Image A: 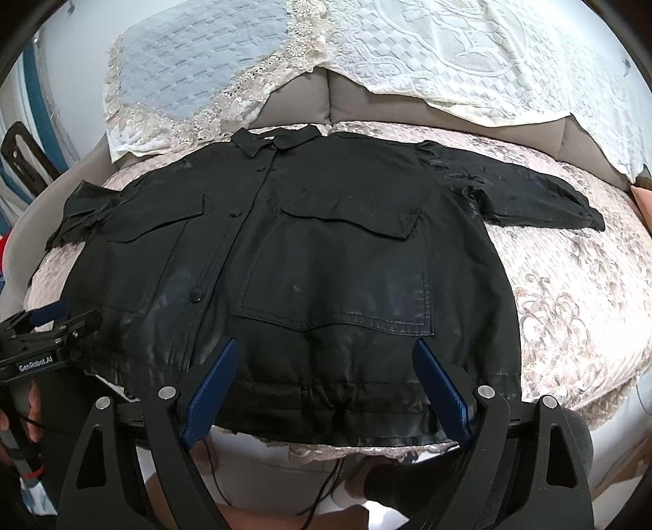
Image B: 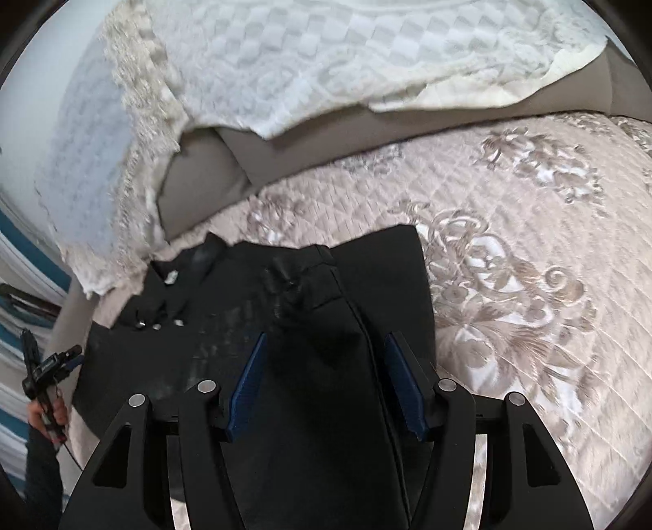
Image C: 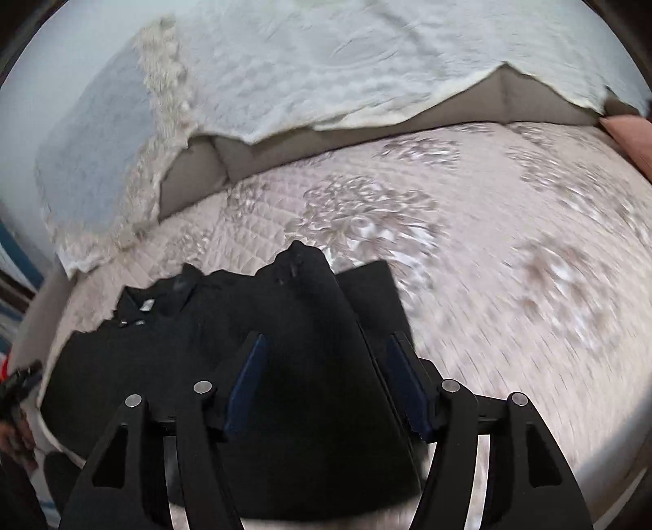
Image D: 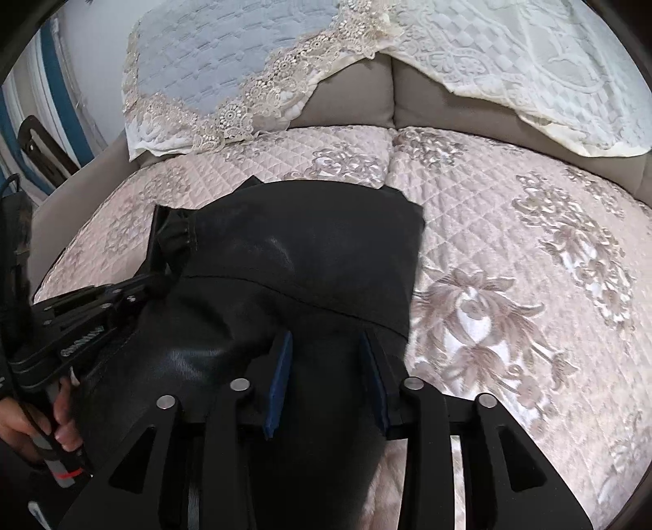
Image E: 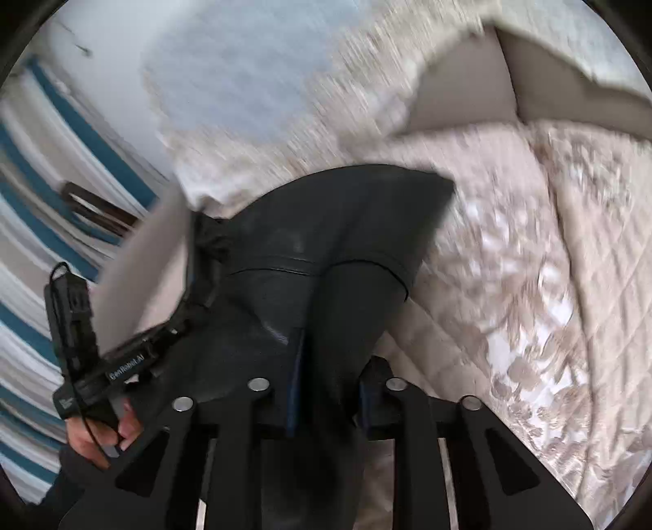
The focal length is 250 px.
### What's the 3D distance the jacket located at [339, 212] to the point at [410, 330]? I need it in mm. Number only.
91

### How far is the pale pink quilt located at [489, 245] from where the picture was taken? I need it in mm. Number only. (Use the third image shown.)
223

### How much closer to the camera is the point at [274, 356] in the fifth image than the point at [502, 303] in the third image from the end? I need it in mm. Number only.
55

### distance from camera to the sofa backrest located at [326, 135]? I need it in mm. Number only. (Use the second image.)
293

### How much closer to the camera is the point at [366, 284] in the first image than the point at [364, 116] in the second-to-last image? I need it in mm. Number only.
211

